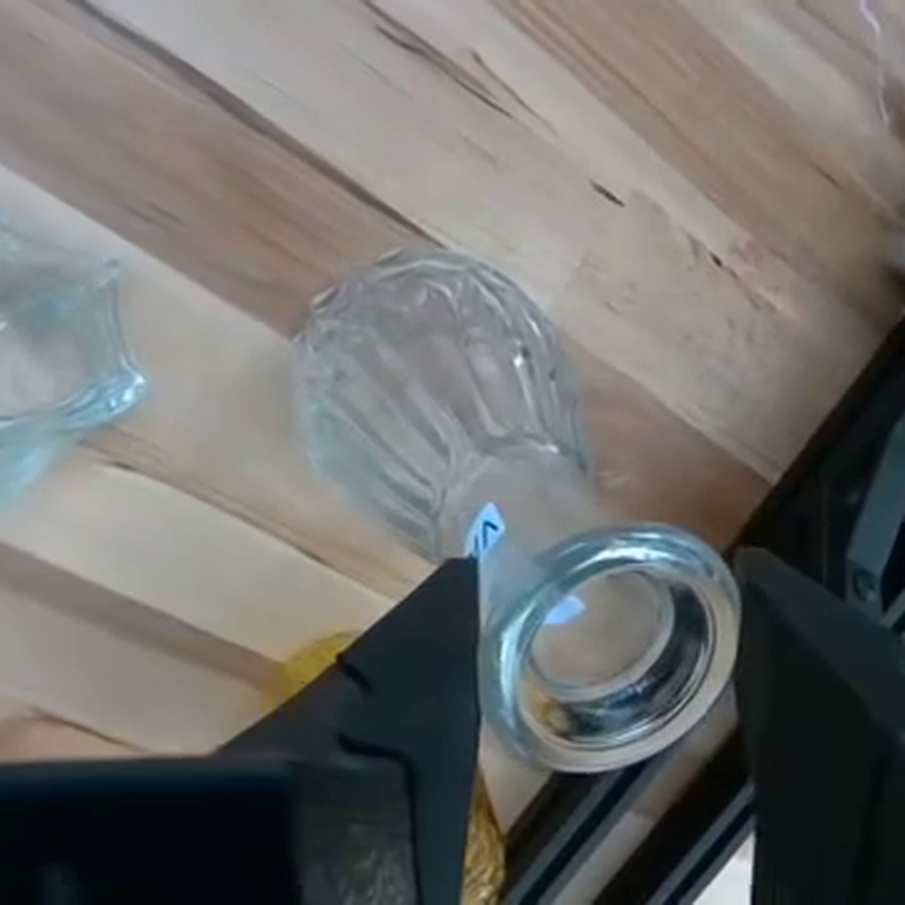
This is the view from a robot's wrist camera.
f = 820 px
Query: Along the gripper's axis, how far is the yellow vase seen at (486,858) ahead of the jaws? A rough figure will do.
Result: Measured along the approach axis, the fingertips are short of the yellow vase seen at (486,858) by 5cm.
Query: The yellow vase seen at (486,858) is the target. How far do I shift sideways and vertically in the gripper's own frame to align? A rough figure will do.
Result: The alignment correction needed for the yellow vase seen at (486,858) in the gripper's frame is 2cm to the left and 11cm down.
